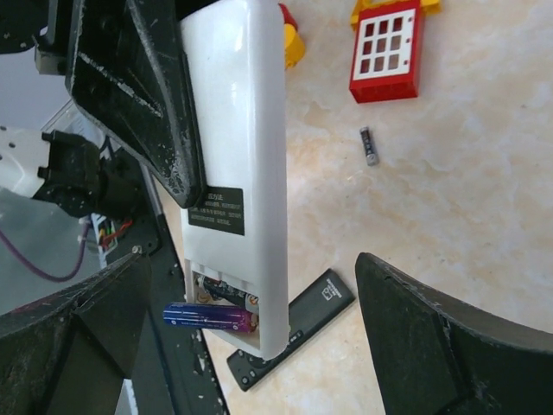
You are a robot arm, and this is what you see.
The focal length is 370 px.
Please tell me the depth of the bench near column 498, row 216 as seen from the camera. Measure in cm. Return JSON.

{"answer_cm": 32.6}

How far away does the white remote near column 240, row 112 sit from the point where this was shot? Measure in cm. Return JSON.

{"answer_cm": 12.4}

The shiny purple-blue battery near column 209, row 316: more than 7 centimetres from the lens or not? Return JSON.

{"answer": true}

